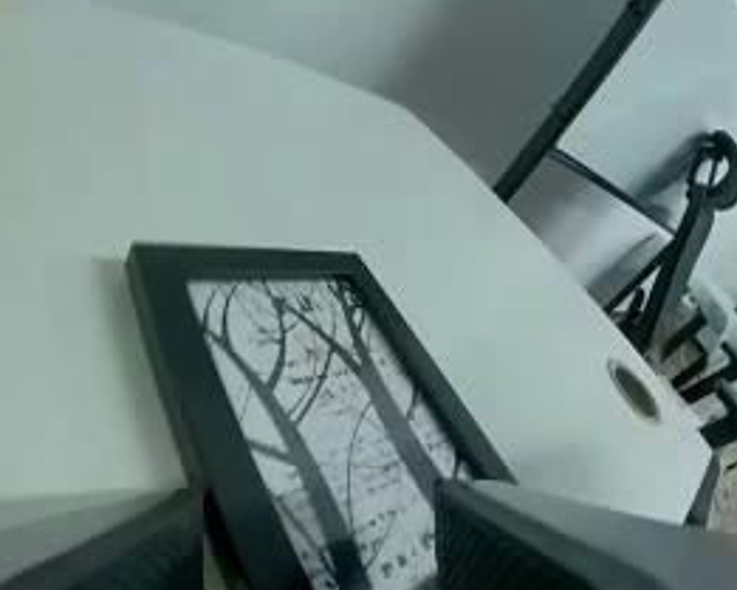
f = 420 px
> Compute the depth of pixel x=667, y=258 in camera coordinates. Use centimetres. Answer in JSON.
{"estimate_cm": 88.6}
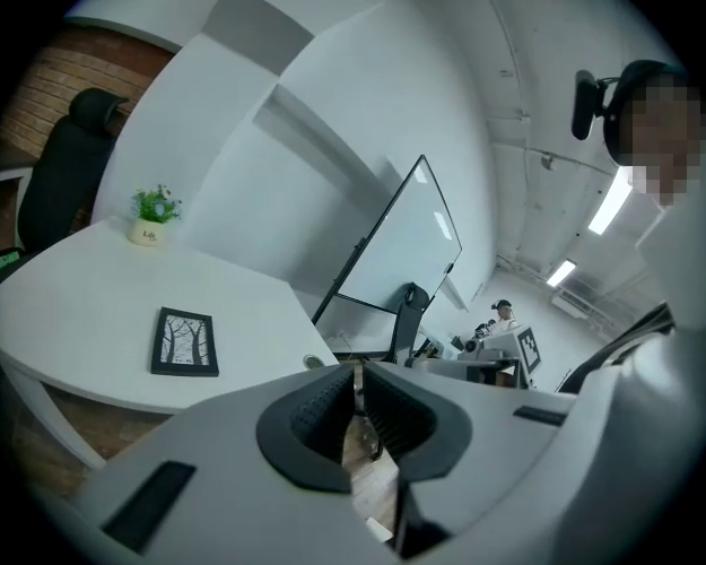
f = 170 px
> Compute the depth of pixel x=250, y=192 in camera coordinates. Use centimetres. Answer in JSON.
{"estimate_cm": 66.9}
